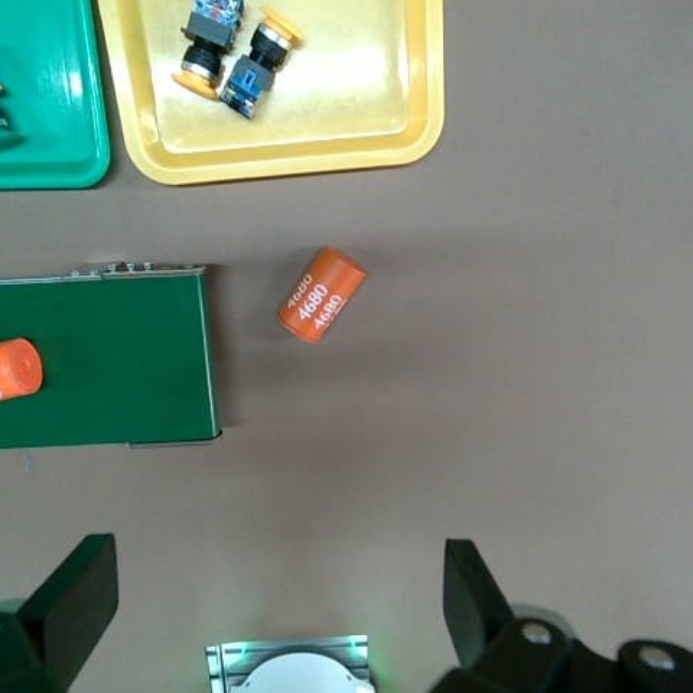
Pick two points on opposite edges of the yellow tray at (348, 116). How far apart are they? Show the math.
Actual size ≈ 26.7 cm
Edge pixels: (117, 93), (443, 93)
Size in pixels = 443 − 117 = 326 px
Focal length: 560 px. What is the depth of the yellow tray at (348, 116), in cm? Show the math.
Distance = focal length × actual size ÷ size in pixels = 560 × 26.7 ÷ 326 = 45.9 cm
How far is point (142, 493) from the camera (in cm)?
59.6
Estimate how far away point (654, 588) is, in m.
0.669
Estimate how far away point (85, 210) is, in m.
0.500
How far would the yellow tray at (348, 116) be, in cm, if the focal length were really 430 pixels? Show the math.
Distance = focal length × actual size ÷ size in pixels = 430 × 26.7 ÷ 326 = 35.2 cm
